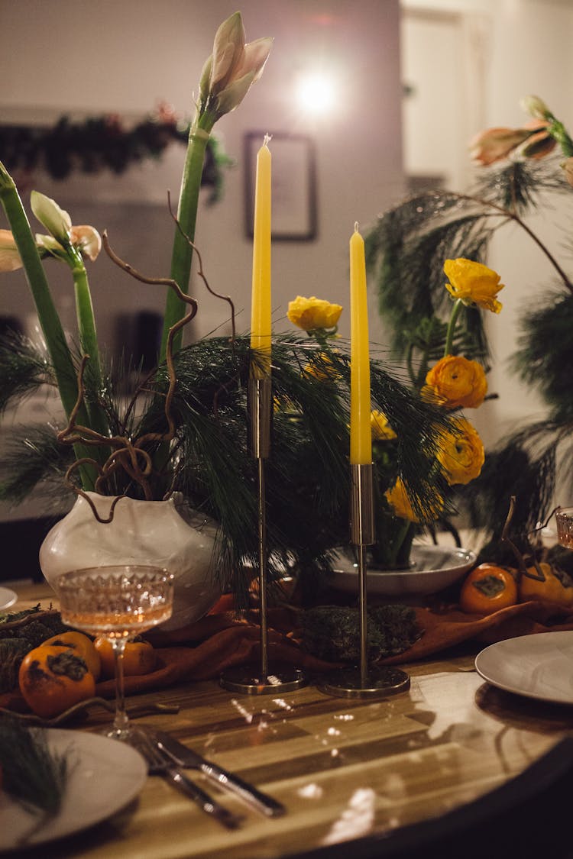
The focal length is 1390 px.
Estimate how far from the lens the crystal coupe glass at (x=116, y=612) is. Approximately 1.14 metres.
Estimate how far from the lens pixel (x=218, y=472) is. Approximately 1.33 metres.
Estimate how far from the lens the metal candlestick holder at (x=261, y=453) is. Approximately 1.30 metres.
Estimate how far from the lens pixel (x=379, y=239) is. Approximately 1.93 metres.
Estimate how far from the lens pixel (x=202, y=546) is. Approximately 1.32 metres.
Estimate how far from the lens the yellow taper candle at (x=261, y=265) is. Approximately 1.30 metres.
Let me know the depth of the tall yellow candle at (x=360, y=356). Approximately 1.27 metres.
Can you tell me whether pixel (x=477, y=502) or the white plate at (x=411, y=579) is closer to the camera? The white plate at (x=411, y=579).
